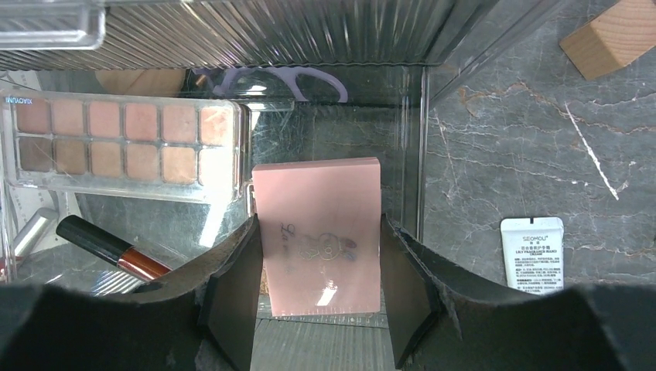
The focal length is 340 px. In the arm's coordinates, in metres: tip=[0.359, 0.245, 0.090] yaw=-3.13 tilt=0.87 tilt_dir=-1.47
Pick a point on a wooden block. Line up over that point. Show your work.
Wooden block: pixel (611, 34)
Spot straight below the gripper: (322, 224)
Gap right in the image ≈ 0.149 m
Gap up in the image ≈ 0.097 m
Image right, in the arm's axes = (cos(yaw), sin(yaw)) = (cos(-3.13), sin(-3.13)) = (-1.000, -0.012)
Image up, in the arm's axes = (-sin(yaw), cos(yaw)) = (0.012, -1.000)
Move = gap right × image right + gap up × image up = 0.149 × (-1.000, -0.012) + 0.097 × (0.012, -1.000) = (-0.148, -0.099) m
Goal = tip + move = (0.359, 0.245) + (-0.148, -0.099) = (0.211, 0.146) m
Distance to move = √((-0.148)² + (-0.099)²) = 0.178 m
Lined up already (within 0.02 m)? 0.178 ≥ 0.02, so no
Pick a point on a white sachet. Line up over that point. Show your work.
White sachet: pixel (532, 253)
Spot straight below the gripper: (322, 224)
Gap right in the image ≈ 0.125 m
Gap up in the image ≈ -0.026 m
Image right, in the arm's axes = (cos(yaw), sin(yaw)) = (cos(-3.13), sin(-3.13)) = (-1.000, -0.012)
Image up, in the arm's axes = (-sin(yaw), cos(yaw)) = (0.012, -1.000)
Move = gap right × image right + gap up × image up = 0.125 × (-1.000, -0.012) + (-0.026) × (0.012, -1.000) = (-0.125, 0.024) m
Goal = tip + move = (0.359, 0.245) + (-0.125, 0.024) = (0.234, 0.269) m
Distance to move = √((-0.125)² + 0.024²) = 0.127 m
Lined up already (within 0.02 m)? 0.127 ≥ 0.02, so no
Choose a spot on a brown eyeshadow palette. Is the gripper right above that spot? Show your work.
Brown eyeshadow palette: pixel (117, 144)
Spot straight below the gripper: (322, 224)
Gap right in the image ≈ -0.112 m
Gap up in the image ≈ 0.038 m
Image right, in the arm's axes = (cos(yaw), sin(yaw)) = (cos(-3.13), sin(-3.13)) = (-1.000, -0.012)
Image up, in the arm's axes = (-sin(yaw), cos(yaw)) = (0.012, -1.000)
Move = gap right × image right + gap up × image up = -0.112 × (-1.000, -0.012) + 0.038 × (0.012, -1.000) = (0.112, -0.037) m
Goal = tip + move = (0.359, 0.245) + (0.112, -0.037) = (0.471, 0.208) m
Distance to move = √(0.112² + (-0.037)²) = 0.118 m
Lined up (within 0.02 m)? 0.118 ≥ 0.02, so no
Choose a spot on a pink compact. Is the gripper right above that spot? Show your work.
Pink compact: pixel (316, 202)
Spot straight below the gripper: (322, 224)
Gap right in the image ≈ -0.002 m
Gap up in the image ≈ 0.010 m
Image right, in the arm's axes = (cos(yaw), sin(yaw)) = (cos(-3.13), sin(-3.13)) = (-1.000, -0.012)
Image up, in the arm's axes = (-sin(yaw), cos(yaw)) = (0.012, -1.000)
Move = gap right × image right + gap up × image up = -0.002 × (-1.000, -0.012) + 0.010 × (0.012, -1.000) = (0.002, -0.010) m
Goal = tip + move = (0.359, 0.245) + (0.002, -0.010) = (0.361, 0.235) m
Distance to move = √(0.002² + (-0.010)²) = 0.010 m
Lined up (within 0.02 m)? 0.010 < 0.02, so yes
